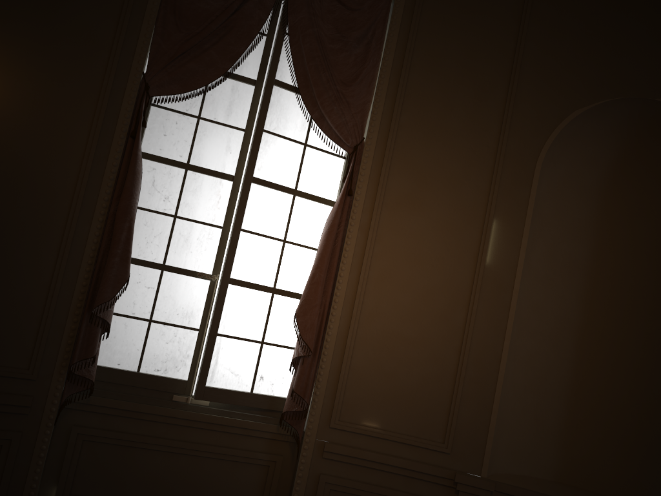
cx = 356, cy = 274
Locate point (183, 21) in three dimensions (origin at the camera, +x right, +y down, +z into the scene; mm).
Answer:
(-977, -1425, 3229)

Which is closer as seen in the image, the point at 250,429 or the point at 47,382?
the point at 47,382

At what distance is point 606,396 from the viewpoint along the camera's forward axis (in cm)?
344

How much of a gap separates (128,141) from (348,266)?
4.57ft

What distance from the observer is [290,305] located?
3525 mm

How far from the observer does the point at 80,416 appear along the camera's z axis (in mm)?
3224

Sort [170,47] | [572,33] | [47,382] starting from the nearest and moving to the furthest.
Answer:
[47,382], [170,47], [572,33]

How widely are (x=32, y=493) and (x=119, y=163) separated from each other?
1.75 meters

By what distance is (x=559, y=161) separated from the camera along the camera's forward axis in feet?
11.6

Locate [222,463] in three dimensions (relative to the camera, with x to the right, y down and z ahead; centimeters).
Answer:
(-80, 112, 341)

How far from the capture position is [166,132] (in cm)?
342

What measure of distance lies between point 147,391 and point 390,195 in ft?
5.98

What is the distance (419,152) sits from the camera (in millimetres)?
3455

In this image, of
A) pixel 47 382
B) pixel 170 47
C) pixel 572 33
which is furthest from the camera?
pixel 572 33

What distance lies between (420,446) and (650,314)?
1556mm

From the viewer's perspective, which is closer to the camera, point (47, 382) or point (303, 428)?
point (47, 382)

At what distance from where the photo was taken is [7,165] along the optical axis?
9.30 ft

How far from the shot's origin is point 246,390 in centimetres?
340

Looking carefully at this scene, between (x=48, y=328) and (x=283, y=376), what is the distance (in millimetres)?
1311

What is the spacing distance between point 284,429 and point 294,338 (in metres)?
0.54

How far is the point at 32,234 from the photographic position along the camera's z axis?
9.51 feet

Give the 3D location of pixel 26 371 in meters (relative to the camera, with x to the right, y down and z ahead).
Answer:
(-1.66, 0.49, 2.88)
